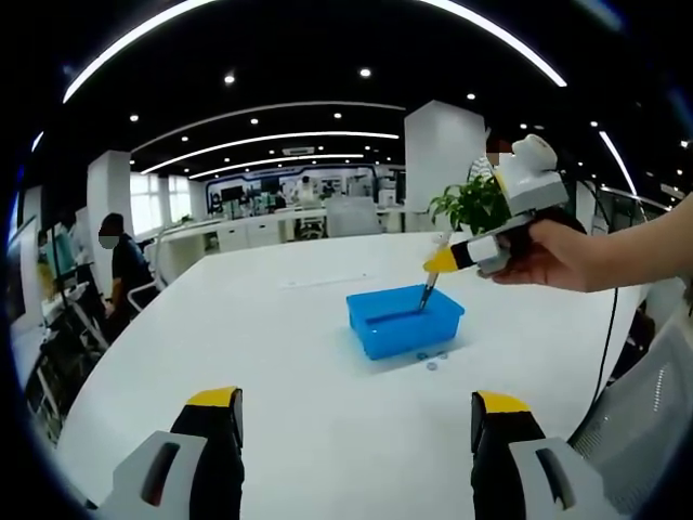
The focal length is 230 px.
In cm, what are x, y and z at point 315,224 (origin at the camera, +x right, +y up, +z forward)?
(-88.3, 114.5, 454.3)

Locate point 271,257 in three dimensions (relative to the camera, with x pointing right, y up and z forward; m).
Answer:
(-0.350, 0.093, 0.866)

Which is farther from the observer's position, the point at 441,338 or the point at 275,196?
the point at 275,196

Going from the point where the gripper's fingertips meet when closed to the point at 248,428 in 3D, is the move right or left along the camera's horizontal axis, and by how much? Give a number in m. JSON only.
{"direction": "left", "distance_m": 0.129}

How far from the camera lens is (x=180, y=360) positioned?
0.29 meters

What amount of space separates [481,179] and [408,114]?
3.33 m

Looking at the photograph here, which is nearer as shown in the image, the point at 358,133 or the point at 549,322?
the point at 549,322

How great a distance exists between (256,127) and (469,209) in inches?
176.26

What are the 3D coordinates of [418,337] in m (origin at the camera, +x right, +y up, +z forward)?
(0.089, -0.085, 0.326)

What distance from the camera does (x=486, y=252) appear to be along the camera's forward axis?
0.20 m

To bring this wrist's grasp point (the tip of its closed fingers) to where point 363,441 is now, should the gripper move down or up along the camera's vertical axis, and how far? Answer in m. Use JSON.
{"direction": "down", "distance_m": 0.107}

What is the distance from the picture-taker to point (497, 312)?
41.4cm

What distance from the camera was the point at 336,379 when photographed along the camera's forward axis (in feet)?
0.93

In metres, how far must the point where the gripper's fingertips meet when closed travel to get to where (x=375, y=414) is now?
0.15

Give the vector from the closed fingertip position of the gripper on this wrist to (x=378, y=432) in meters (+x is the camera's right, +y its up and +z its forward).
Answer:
(0.017, -0.102, 0.088)

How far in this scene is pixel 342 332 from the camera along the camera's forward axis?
1.274 feet

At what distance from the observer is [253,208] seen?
15.587ft

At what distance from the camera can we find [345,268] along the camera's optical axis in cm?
70.0

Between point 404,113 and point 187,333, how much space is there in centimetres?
426.7

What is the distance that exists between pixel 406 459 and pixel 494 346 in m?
0.24

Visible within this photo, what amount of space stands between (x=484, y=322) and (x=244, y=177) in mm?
5834

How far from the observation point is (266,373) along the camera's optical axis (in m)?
0.29

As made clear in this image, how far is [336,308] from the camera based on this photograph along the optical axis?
468mm

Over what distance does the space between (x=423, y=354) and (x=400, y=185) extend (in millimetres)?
4874

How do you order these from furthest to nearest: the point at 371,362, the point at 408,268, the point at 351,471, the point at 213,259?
the point at 213,259 → the point at 408,268 → the point at 371,362 → the point at 351,471

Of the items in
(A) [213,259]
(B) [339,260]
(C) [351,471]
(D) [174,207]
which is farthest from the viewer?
(D) [174,207]

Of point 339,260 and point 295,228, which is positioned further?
point 295,228
